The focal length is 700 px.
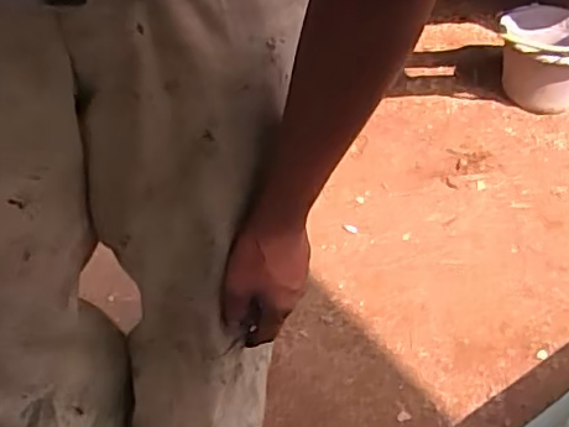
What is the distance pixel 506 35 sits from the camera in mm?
1721

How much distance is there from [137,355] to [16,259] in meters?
0.243

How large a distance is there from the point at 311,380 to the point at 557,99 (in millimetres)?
1080

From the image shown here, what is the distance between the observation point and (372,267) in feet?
4.482

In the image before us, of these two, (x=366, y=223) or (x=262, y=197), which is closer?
(x=262, y=197)

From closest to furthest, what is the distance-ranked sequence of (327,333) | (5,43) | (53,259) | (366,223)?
(5,43), (53,259), (327,333), (366,223)

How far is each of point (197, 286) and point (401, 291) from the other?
743mm

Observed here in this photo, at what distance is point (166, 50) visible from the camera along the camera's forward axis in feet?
1.696

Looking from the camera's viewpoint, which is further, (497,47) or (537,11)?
(497,47)

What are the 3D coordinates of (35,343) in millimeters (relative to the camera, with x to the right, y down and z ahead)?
(-214, 112, 640)

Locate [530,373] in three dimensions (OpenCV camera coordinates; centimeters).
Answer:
(42.9, 27.9, 118.9)

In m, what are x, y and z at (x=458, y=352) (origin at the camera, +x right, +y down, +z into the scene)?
(0.309, 0.245, 1.219)

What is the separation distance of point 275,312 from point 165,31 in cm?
27.3

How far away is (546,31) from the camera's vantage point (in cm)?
179.5

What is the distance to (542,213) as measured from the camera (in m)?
1.513

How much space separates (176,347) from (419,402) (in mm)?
561

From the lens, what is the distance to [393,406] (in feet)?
3.693

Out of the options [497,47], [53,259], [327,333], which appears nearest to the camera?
[53,259]

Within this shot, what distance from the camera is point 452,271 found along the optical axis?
1368mm

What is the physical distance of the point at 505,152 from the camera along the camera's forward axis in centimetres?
165.0

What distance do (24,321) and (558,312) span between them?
39.53 inches

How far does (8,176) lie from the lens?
1.804 ft

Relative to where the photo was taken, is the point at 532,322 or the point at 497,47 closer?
the point at 532,322
